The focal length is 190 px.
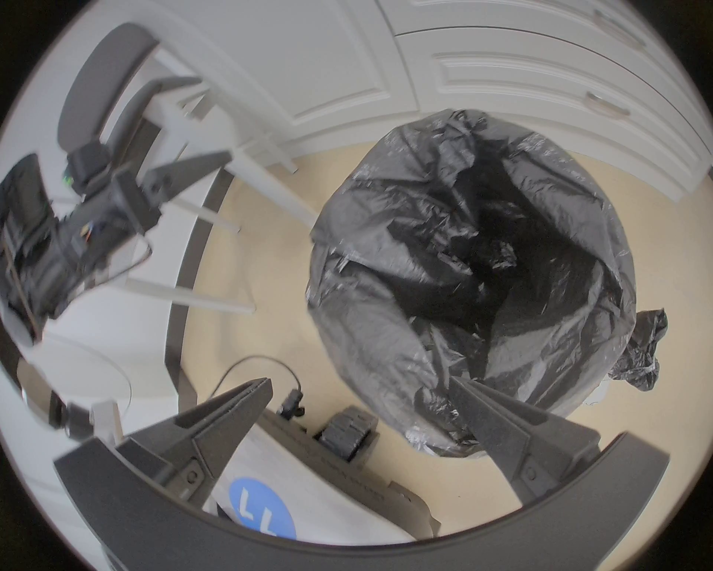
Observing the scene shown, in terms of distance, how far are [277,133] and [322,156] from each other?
167 millimetres

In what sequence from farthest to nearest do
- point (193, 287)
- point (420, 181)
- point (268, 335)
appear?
point (193, 287) > point (268, 335) > point (420, 181)

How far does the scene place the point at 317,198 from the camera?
518 mm

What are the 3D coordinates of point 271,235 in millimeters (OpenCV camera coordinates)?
(-271, -162, 571)

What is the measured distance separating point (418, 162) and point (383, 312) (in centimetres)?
12.7

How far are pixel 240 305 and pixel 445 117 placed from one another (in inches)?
22.68

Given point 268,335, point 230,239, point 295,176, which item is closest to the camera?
point 268,335

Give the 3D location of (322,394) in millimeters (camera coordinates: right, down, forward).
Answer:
(-75, 239, 387)

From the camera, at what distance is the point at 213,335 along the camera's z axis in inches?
24.93

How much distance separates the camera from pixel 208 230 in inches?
32.32

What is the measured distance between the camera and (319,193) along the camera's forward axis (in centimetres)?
51.8

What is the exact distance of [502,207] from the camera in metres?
0.13

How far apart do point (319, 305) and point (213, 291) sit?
0.79 m

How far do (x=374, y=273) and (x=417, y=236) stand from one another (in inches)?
2.01

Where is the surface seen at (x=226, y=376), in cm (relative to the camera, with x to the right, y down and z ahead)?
(-45.9, 31.9, 55.9)

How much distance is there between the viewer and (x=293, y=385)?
0.43 metres

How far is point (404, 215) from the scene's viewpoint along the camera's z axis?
0.488 feet

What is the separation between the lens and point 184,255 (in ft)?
2.42

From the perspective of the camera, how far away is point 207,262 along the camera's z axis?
76.5 centimetres

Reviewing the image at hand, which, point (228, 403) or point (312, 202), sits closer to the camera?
point (228, 403)

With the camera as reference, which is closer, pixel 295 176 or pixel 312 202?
pixel 312 202

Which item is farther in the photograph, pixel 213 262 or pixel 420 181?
pixel 213 262

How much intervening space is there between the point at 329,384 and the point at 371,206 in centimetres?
36.9
